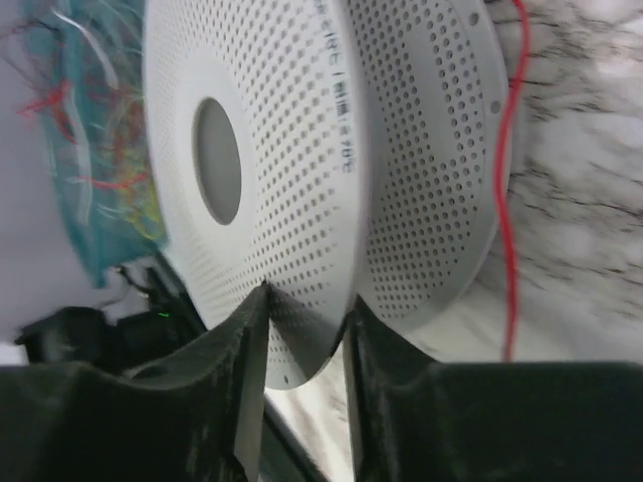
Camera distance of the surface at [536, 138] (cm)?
13.4
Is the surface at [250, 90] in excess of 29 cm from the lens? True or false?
False
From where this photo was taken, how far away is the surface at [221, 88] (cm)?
14.4
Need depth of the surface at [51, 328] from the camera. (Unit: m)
0.396
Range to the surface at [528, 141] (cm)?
13.6
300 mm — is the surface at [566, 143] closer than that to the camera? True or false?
True
